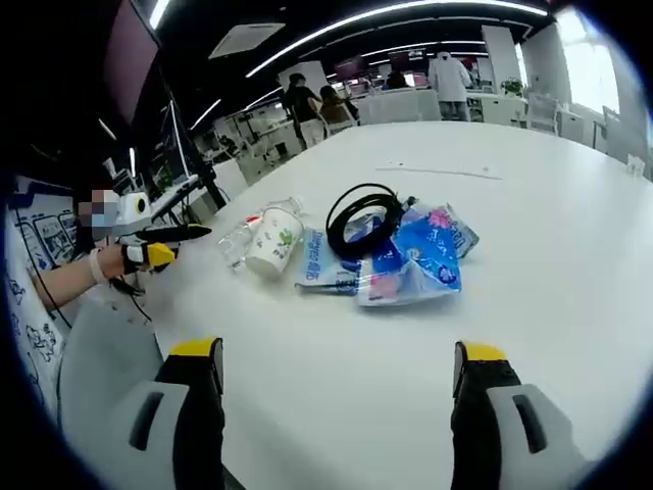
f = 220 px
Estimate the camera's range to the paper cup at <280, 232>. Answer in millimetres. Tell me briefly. The paper cup at <280, 232> sits 276 millimetres from the camera.
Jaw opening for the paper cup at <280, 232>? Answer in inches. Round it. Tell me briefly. From the image, the width of the paper cup at <280, 232> is estimated at 2 inches.
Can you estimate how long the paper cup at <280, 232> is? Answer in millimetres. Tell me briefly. The object referred to as the paper cup at <280, 232> is roughly 95 millimetres long.
